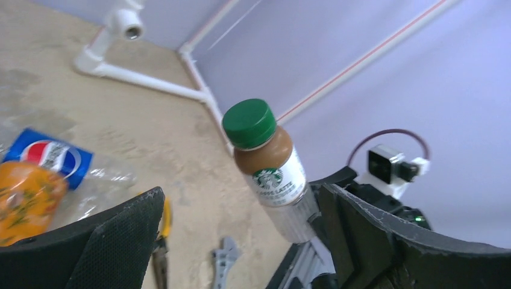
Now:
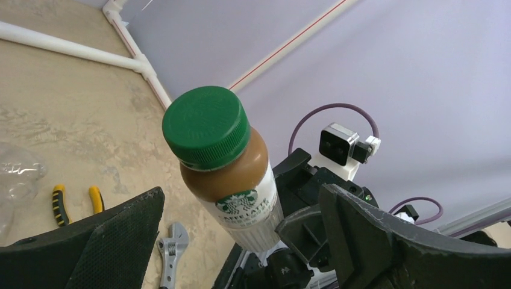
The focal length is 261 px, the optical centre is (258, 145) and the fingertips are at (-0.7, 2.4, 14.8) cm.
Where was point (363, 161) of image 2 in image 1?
[408, 180]
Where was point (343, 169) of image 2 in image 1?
[388, 187]
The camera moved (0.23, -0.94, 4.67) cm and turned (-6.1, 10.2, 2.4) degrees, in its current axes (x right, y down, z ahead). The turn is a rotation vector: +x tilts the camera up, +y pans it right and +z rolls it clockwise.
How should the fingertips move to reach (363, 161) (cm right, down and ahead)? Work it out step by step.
Match in image 1: (408, 180)
Lens distortion: too large to triangulate
Depth by eye ≈ 31.9 cm
Right of the camera = (x − centre x) × depth / focal length = (363 − 258) × 31.9 / 261 = 12.8 cm
Down from the camera = (y − centre y) × depth / focal length = (161 − 145) × 31.9 / 261 = 2.0 cm
Offset = (right, down, depth) − fingertips = (12.8, 2.0, 31.9) − (-0.7, 2.4, 14.8) = (13.5, -0.4, 17.1) cm
Is that point where the fingertips would close? no
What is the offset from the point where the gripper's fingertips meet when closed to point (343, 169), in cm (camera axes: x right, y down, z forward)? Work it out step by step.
Match in image 1: (388, 187)
Lens distortion: too large to triangulate
Depth by eye ≈ 32.5 cm
Right of the camera = (x − centre x) × depth / focal length = (343 − 258) × 32.5 / 261 = 10.6 cm
Down from the camera = (y − centre y) × depth / focal length = (169 − 145) × 32.5 / 261 = 3.0 cm
Offset = (right, down, depth) − fingertips = (10.6, 3.0, 32.5) − (-0.7, 2.4, 14.8) = (11.3, 0.6, 17.7) cm
Is that point where the fingertips would close? no
